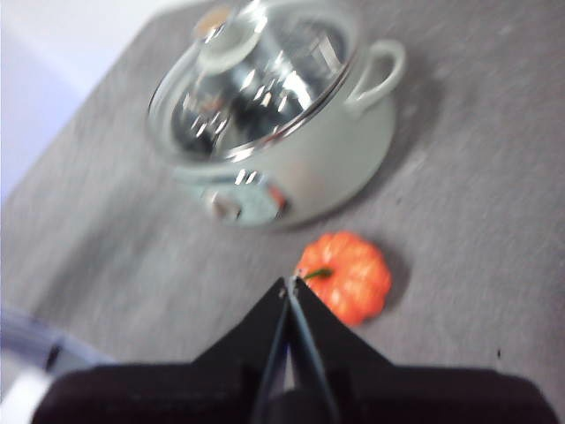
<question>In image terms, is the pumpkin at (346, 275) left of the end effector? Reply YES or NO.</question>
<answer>NO.</answer>
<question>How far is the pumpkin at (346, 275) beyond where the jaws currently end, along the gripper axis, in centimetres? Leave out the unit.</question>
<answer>17.2</answer>
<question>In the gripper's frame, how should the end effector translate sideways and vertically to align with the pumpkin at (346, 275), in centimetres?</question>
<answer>right: 4.8, down: 9.7</answer>
